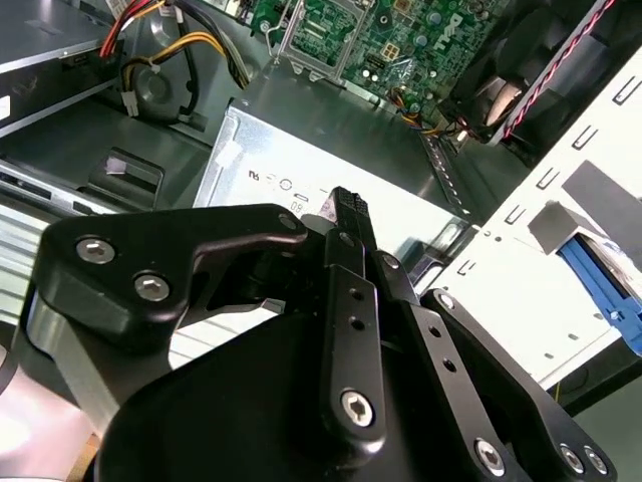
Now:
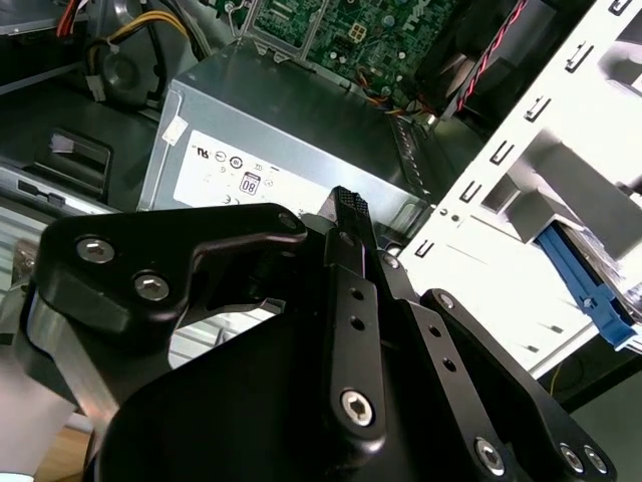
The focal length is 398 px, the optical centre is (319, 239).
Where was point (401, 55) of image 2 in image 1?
[432, 74]
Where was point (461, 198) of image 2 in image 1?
[506, 220]
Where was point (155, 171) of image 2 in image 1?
[207, 191]
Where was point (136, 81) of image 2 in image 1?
[168, 97]
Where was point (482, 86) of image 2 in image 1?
[529, 115]
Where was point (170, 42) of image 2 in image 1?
[203, 59]
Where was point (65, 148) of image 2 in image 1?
[118, 169]
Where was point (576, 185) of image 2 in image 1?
[601, 200]
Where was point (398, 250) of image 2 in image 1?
[440, 269]
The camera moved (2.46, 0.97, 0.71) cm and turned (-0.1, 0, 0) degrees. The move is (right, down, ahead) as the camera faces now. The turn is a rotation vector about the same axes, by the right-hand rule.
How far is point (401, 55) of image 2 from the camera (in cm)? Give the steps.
In image 1: (432, 74)
Lens distortion: small
Corrected for the turn = (432, 74) rotated by (0.1, 0, 0) degrees = (432, 73)
Shift in x = 432 − 401 = 31 px
Pixels from centre = 432 − 319 = 113 px
Depth = (focal length × move right − pixels from centre × move ahead) ÷ shift = (398 × 2.46 − 113 × 0.71) ÷ 31 = (979.08 − 80.23) ÷ 31 = 898.85 ÷ 31 = 29.0 cm
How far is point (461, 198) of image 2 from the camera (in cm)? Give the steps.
In image 1: (506, 220)
Lens distortion: small
Corrected for the turn = (506, 220) rotated by (0.1, 0, 0) degrees = (506, 219)
Shift in x = 506 − 461 = 45 px
Pixels from centre = 506 − 319 = 187 px
Depth = (focal length × move right − pixels from centre × move ahead) ÷ shift = (398 × 2.46 − 187 × 0.71) ÷ 45 = (979.08 − 132.77) ÷ 45 = 846.31 ÷ 45 = 18.8 cm
